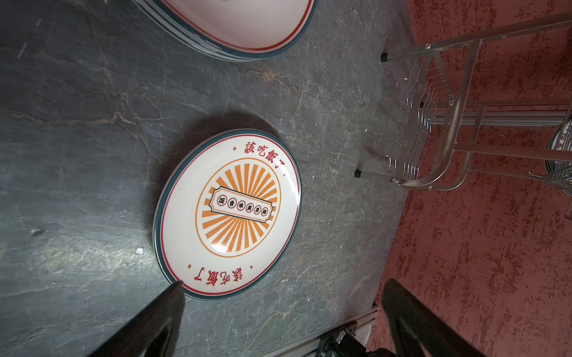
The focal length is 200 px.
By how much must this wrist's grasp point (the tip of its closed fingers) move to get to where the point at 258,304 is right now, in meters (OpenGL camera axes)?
(-0.039, -0.130, -0.209)

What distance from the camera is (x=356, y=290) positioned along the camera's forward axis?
58.2cm

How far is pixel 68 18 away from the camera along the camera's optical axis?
12.8 centimetres

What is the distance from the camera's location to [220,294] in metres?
0.227

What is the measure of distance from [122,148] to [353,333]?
716 mm

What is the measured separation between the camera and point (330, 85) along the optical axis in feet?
1.051

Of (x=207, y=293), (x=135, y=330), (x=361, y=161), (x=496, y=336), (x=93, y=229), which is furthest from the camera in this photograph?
(x=496, y=336)

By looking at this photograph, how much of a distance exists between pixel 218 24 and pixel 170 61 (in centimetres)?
5.3

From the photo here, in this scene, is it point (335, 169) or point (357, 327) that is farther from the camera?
point (357, 327)

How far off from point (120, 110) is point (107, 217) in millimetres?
81

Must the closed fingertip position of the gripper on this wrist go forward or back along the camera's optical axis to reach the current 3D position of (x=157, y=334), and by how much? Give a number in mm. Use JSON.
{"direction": "back", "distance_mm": 19}

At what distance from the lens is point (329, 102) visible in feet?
1.073

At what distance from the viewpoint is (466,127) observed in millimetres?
749

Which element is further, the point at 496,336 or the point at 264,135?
the point at 496,336

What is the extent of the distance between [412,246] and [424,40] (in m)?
0.634

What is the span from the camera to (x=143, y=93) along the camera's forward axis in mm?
162

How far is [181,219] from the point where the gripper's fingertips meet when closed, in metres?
0.135

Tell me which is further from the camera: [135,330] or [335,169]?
[335,169]

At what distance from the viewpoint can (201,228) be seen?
0.687 ft

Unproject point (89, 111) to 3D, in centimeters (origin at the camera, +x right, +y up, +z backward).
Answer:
(-13.9, 4.4, -14.3)

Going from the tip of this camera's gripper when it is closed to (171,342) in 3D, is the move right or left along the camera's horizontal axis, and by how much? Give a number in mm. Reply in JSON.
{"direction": "left", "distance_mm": 48}

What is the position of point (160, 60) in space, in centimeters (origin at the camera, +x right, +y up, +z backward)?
(-10.1, 9.0, -16.5)

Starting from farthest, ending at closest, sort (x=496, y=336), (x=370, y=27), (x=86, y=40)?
(x=496, y=336) → (x=370, y=27) → (x=86, y=40)

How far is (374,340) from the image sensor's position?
75.0 centimetres

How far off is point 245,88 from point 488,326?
0.889 meters

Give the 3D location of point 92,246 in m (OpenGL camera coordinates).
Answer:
(-0.151, -0.052, -0.159)

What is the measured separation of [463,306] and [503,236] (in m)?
0.238
